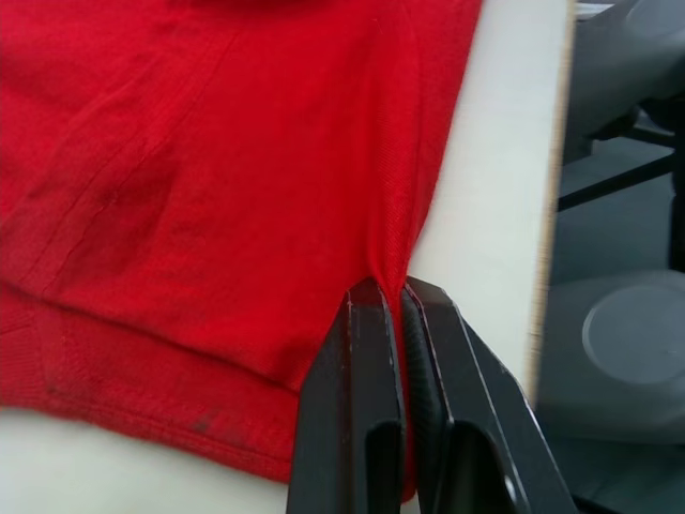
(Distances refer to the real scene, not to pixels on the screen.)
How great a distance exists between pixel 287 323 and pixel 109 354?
0.040 meters

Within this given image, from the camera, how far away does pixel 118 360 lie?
0.301ft

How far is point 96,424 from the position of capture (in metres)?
0.089

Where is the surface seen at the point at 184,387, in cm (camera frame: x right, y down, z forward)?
(-3.4, 2.8, 8.9)

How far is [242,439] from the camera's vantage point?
0.278 ft

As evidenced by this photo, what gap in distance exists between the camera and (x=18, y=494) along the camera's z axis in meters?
0.085

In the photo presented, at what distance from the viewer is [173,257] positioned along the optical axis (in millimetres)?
106

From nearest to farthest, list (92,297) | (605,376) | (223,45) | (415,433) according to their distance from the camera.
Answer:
1. (415,433)
2. (92,297)
3. (223,45)
4. (605,376)

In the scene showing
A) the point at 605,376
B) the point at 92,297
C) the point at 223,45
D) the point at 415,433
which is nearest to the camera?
the point at 415,433

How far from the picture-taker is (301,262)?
0.346 feet

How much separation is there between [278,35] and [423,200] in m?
0.084

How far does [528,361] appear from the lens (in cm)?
9.6

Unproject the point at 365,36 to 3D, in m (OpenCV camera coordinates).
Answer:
(0.007, -0.073, 0.139)

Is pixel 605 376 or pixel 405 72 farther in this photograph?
pixel 605 376

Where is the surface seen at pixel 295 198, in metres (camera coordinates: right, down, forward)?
(-0.013, -0.016, 0.117)

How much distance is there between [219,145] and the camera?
12.6 centimetres

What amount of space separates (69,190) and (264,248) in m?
0.056

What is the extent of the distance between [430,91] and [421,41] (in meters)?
0.022

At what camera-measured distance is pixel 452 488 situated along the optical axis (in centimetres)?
6.1

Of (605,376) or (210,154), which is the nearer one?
(210,154)

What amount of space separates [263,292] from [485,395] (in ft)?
0.188
